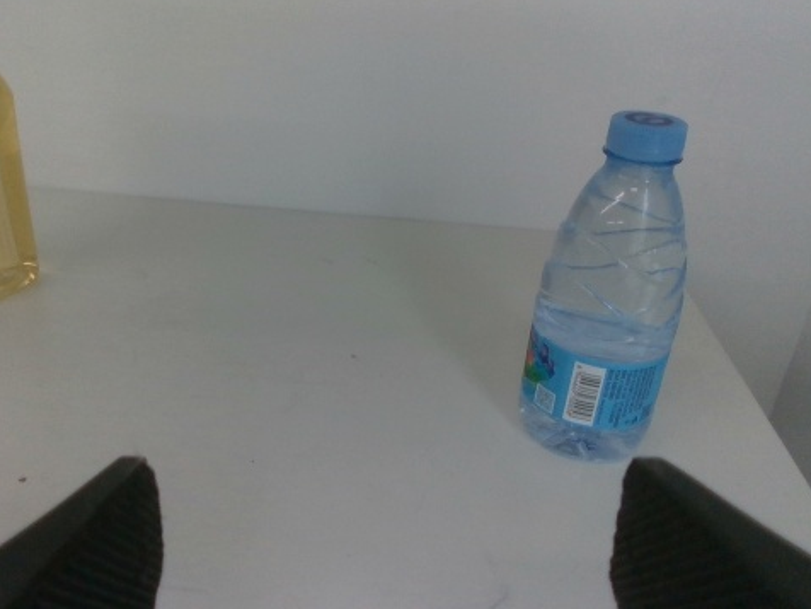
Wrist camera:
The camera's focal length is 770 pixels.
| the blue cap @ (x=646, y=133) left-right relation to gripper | Right. |
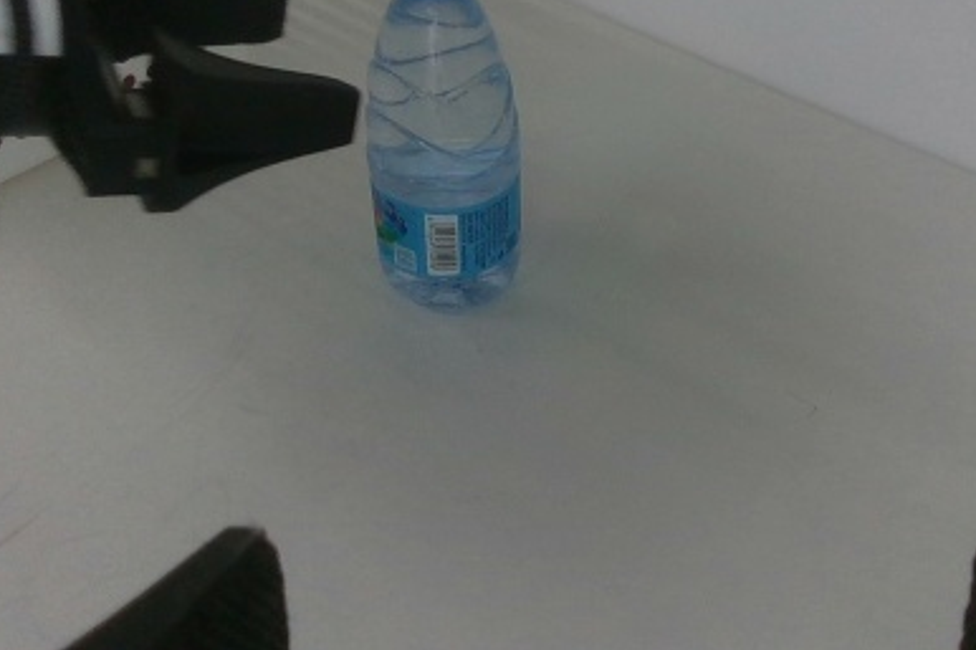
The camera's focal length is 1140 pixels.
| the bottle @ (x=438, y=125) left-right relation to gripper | Left. |
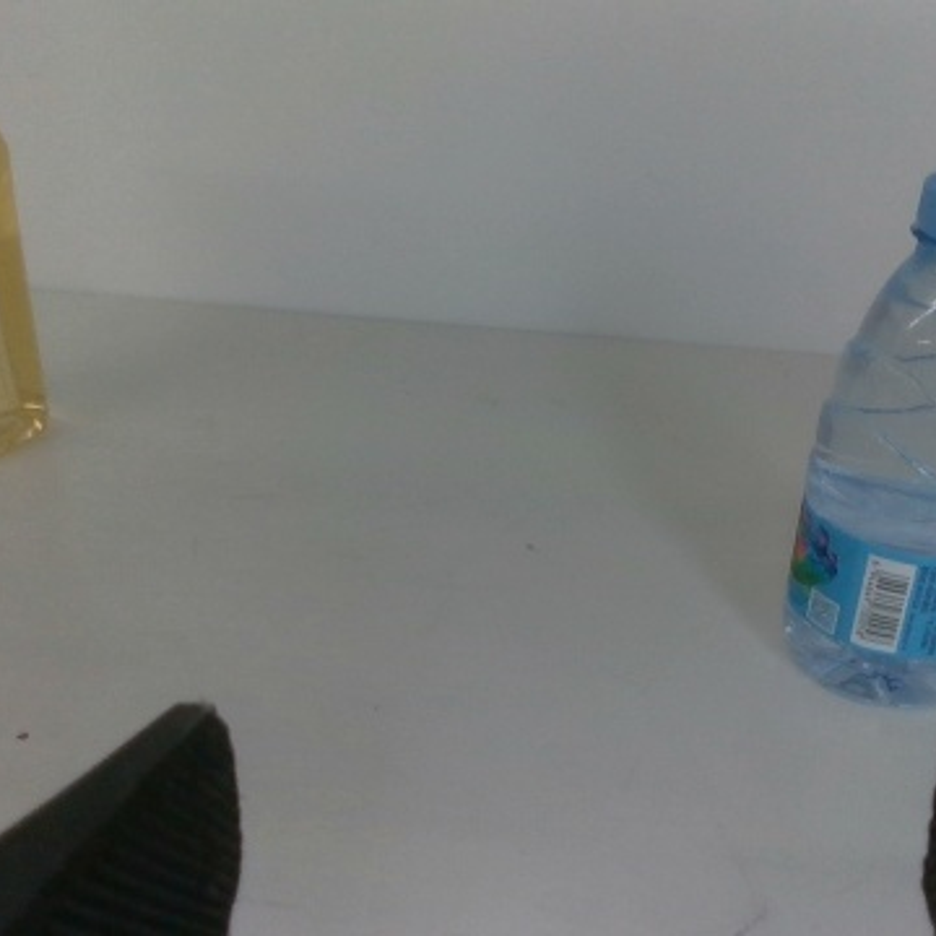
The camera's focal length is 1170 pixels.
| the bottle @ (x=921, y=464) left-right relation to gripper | Right. |
